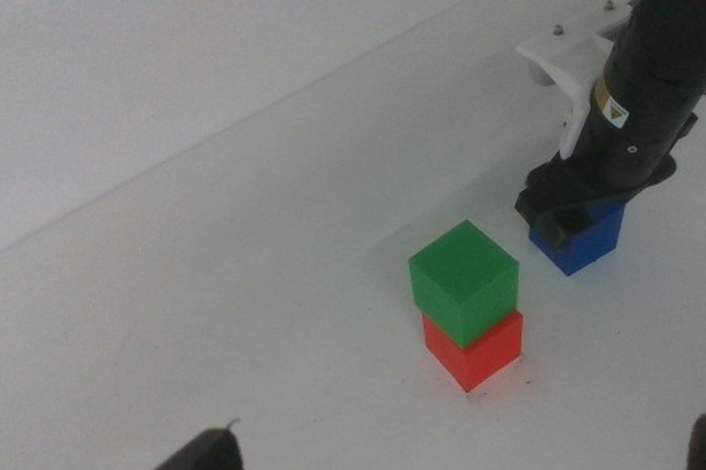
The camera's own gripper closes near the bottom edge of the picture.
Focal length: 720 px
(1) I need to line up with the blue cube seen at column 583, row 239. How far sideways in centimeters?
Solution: 9.9 cm right
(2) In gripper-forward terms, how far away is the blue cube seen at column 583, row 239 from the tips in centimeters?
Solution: 40.1 cm
